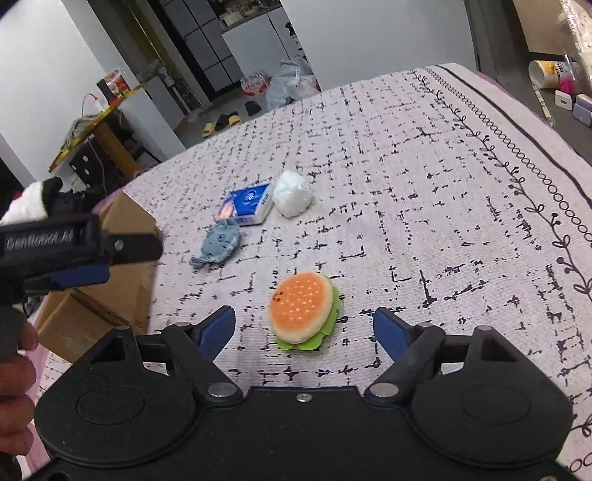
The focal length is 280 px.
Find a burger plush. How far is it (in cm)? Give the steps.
Location: (305, 303)
Endpoints: (304, 272), (304, 350)
Apparent size = 350 - 272 = 78 px
True size ≈ 6.0 cm
Depth = focal length * true size / apparent size = 280 * 6.0 / 78 = 21.5 cm
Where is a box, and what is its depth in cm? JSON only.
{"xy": [247, 206], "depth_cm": 32.2}
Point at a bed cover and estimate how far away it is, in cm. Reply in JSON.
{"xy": [451, 212], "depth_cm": 23.0}
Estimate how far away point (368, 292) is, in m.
0.215
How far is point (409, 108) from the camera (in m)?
0.366
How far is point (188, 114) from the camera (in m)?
2.879
